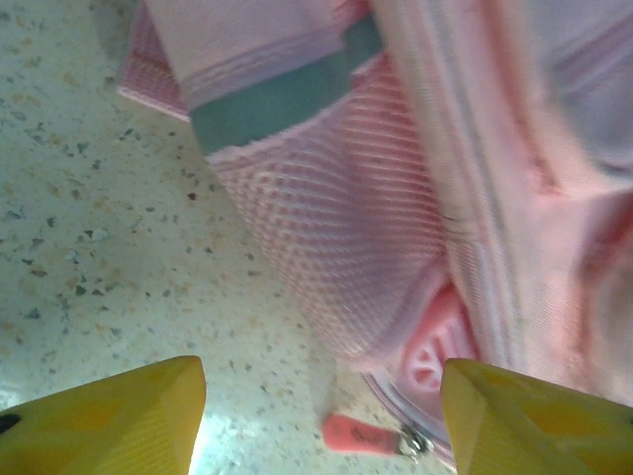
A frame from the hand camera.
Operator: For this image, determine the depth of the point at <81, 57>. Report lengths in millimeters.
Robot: 96 millimeters
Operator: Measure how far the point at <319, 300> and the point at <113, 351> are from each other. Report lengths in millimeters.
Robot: 63 millimeters
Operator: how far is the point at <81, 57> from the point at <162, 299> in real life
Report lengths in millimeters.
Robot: 68 millimeters
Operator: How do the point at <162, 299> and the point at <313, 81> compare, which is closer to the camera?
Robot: the point at <313, 81>
